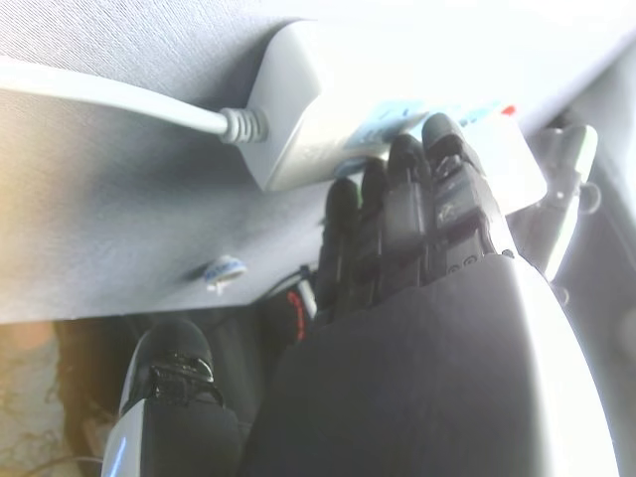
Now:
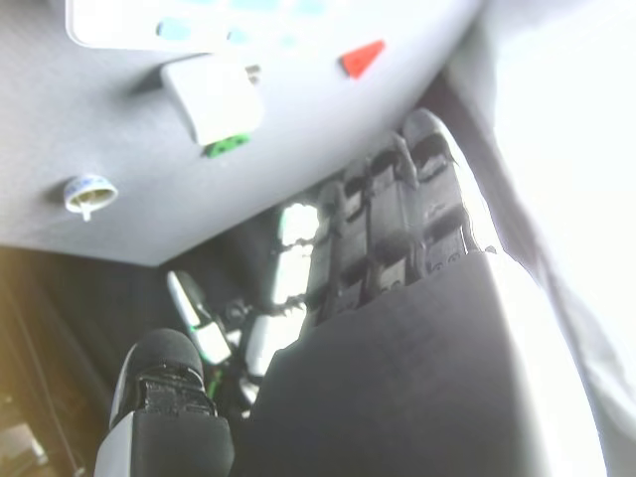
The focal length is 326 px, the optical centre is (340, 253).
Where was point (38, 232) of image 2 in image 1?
[174, 299]
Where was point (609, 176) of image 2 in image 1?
out of view
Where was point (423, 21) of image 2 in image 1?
[559, 79]
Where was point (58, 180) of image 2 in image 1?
[199, 265]
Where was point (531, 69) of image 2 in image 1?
out of view
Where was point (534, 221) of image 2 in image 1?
out of view
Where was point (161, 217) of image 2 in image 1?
[271, 271]
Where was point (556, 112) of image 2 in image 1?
out of view
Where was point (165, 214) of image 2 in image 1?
[274, 268]
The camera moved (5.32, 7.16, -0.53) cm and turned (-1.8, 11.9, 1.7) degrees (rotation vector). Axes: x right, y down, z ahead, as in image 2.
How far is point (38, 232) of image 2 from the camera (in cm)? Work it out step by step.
In image 1: (174, 299)
Lens distortion: small
With the camera's turn undone = (174, 299) rotated by (1.8, -11.9, -1.7) degrees = (80, 301)
Disparity in y = 301 - 232 = 69 px
Pixels from centre = 301 - 253 = 48 px
Depth = (focal length × move down - pixels from centre × move ahead) / disparity = (326 × 7.16 - 48 × (-0.53)) / 69 = (2334.16 - (-25.44)) / 69 = 2359.6 / 69 = 34.2 cm
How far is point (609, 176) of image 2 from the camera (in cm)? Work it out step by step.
In image 1: out of view, so can't triangulate
Depth by eye ≈ 47.6 cm
